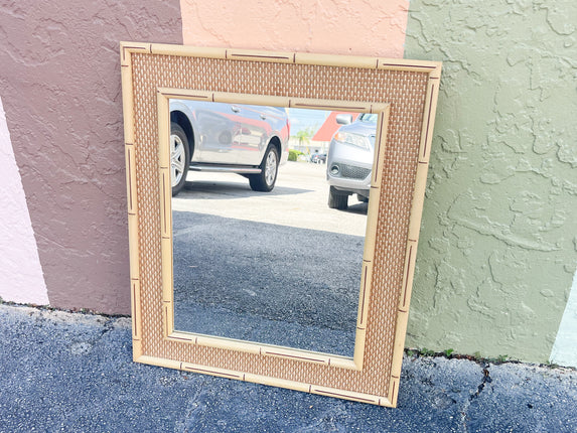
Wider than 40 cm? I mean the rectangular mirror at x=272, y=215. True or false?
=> true
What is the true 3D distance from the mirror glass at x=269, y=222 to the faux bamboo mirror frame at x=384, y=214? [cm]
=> 29.6
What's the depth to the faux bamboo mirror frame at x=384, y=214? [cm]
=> 102.8
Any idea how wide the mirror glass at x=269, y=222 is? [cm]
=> 51.0
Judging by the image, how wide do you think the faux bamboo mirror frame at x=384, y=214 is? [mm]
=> 737
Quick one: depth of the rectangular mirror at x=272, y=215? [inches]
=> 44.2
